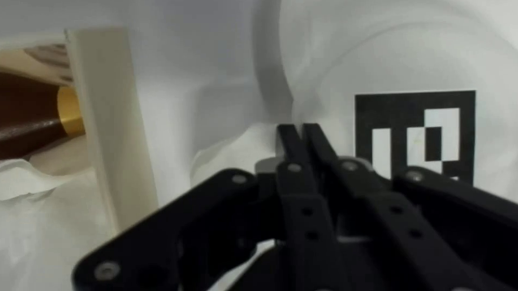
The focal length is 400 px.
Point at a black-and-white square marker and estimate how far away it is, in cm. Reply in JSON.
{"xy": [414, 125], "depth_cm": 18.3}
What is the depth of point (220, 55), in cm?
19.2
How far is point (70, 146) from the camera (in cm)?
17.8
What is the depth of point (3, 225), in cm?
17.4
